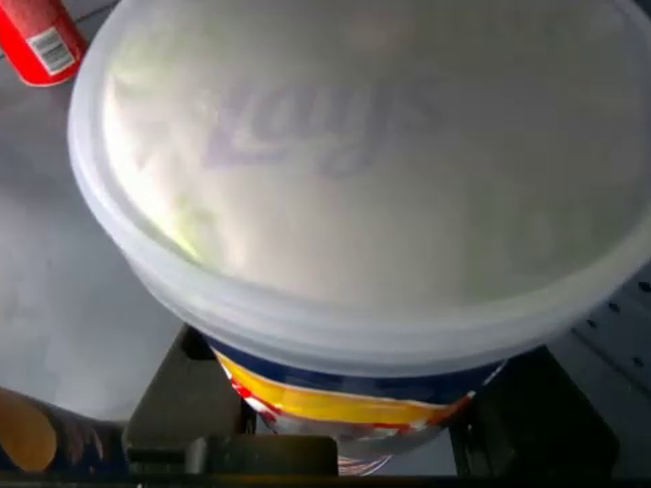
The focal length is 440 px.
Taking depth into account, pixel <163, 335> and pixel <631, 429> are 23.8 centimeters apart.
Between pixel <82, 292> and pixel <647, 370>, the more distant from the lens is pixel <82, 292>.
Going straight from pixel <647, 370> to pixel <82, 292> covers 30.5 centimeters.
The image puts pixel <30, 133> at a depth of 35.0 centimeters.
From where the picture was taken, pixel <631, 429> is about 21.2 centimeters away.
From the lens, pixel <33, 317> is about 26.1 centimeters away.
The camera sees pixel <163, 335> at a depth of 24.9 centimeters.
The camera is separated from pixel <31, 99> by 37.4 centimeters.
